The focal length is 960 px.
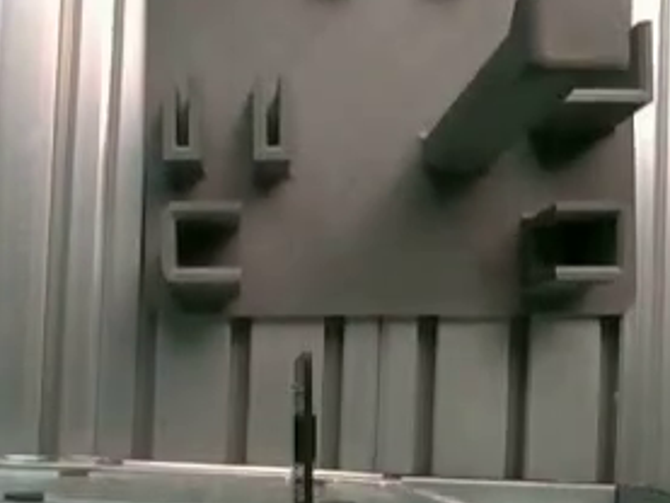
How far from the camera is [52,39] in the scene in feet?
1.35

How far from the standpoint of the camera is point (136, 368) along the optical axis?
394 mm

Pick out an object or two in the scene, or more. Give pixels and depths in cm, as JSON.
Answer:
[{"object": "grey fixture plate", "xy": [380, 139], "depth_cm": 41.7}]

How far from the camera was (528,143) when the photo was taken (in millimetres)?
425

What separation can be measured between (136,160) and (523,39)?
18.2cm

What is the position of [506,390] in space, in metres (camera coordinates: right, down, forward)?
(0.072, 0.060, 0.412)

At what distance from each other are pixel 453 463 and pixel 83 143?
0.21 metres

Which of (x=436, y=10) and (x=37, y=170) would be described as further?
(x=436, y=10)

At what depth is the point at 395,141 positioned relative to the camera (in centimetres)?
41.8

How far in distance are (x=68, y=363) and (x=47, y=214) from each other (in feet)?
0.21

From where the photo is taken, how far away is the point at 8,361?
387 millimetres

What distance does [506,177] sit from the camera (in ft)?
1.38

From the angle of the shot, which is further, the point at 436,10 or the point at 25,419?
the point at 436,10

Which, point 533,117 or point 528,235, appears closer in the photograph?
point 533,117

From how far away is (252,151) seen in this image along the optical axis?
1.343 ft

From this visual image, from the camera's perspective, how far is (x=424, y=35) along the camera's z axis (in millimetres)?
426

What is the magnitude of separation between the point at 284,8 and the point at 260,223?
0.301ft

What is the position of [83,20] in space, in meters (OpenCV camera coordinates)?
(-0.107, -0.097, 0.415)
